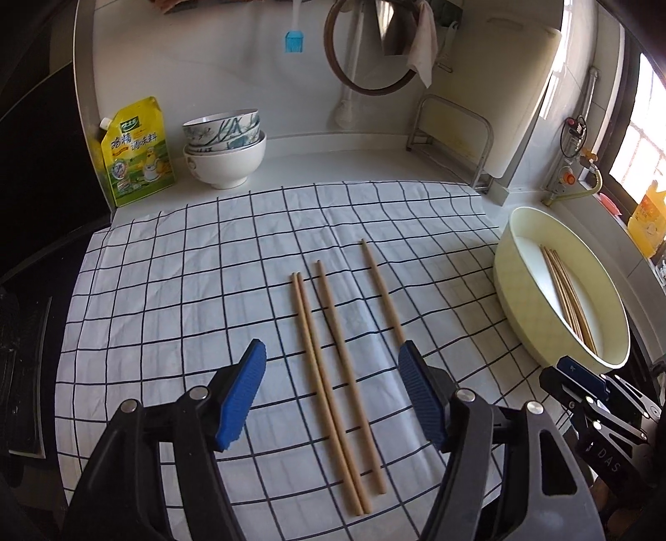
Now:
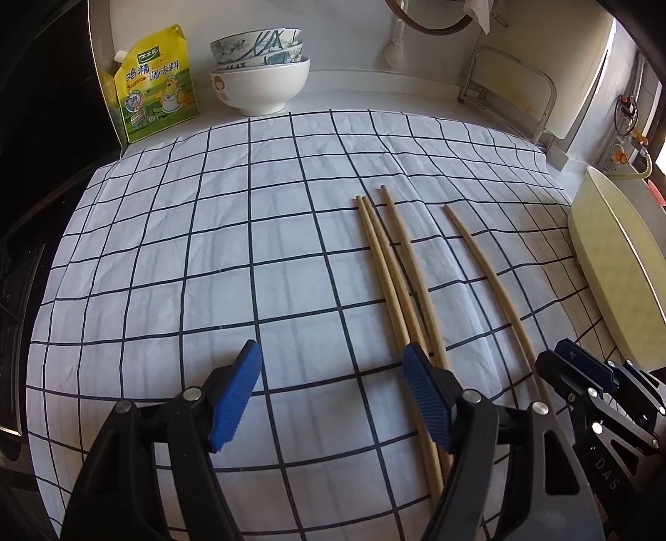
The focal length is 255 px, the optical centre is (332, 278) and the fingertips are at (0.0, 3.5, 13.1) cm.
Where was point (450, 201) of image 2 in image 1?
[374, 265]
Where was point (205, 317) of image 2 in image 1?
[198, 364]
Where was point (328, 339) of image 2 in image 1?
[277, 377]
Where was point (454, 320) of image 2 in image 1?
[364, 361]
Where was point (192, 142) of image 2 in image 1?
[173, 219]
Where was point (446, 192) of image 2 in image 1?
[372, 258]
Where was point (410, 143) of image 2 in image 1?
[347, 213]
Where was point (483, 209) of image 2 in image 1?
[403, 268]
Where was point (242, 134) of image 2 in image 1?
[212, 214]
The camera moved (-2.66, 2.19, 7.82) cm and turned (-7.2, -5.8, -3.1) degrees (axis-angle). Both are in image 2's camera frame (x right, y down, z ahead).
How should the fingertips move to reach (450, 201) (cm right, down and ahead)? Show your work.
In image 1: (374, 265)
Lens distortion: too large to triangulate
Depth by eye: about 20.2 cm
Right of the camera: about 10.5 cm
Down from the camera: about -6.9 cm
Offset = (right, down, depth) - fingertips = (10.5, -6.9, 20.2) - (0.0, 3.5, 13.1) = (10.5, -10.4, 7.1) cm
Would closing now pinch that exact spot? no
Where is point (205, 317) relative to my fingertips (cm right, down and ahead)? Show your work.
In image 1: (198, 364)
Lens distortion: too large to triangulate
Depth by eye: about 13.3 cm
Right of the camera: about -7.3 cm
Down from the camera: about 2.2 cm
Offset = (right, down, depth) - fingertips = (-7.3, 2.2, 13.3) - (0.0, 3.5, 13.1) = (-7.3, -1.3, 0.2) cm
Would closing now pinch that exact spot? no
